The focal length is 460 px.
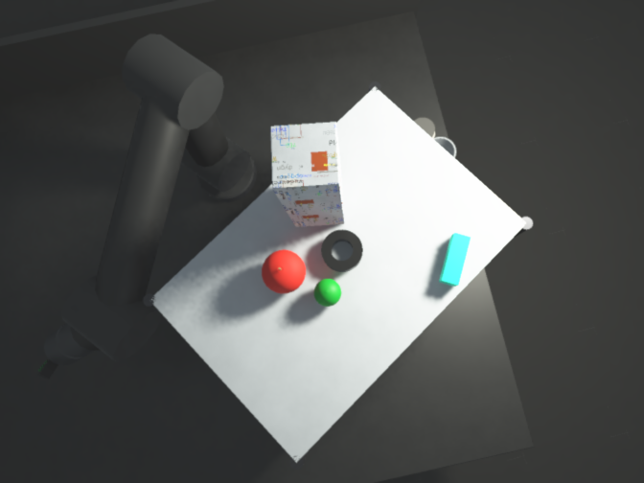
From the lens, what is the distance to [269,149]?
3.910 ft

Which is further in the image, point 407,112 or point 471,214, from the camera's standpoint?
point 407,112

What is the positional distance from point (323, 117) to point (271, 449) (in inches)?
32.00

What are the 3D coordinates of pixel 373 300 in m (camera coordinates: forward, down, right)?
(0.678, 0.086, 0.075)

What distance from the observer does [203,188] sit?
3.772 feet

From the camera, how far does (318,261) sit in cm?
69.5

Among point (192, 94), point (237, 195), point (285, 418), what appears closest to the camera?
point (285, 418)

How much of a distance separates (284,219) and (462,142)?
1.314 meters

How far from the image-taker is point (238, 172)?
1.077 m

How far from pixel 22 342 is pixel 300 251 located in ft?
2.790

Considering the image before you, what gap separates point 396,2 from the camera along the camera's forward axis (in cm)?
118.6

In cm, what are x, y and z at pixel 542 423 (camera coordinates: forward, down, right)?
(160.8, 64.2, 78.2)

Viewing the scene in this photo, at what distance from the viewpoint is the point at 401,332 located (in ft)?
2.189

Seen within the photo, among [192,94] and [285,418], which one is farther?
[192,94]

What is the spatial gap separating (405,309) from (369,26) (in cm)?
87.7

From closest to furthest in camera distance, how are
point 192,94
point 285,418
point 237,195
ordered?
1. point 285,418
2. point 192,94
3. point 237,195

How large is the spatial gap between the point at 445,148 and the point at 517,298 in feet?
2.795

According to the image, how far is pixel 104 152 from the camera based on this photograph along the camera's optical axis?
1224mm

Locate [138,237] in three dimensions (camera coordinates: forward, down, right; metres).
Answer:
(0.790, -0.007, -0.305)

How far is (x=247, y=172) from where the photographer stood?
1148 mm

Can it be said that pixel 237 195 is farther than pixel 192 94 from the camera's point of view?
Yes

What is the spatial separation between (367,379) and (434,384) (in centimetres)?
46.4

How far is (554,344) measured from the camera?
165.2 cm
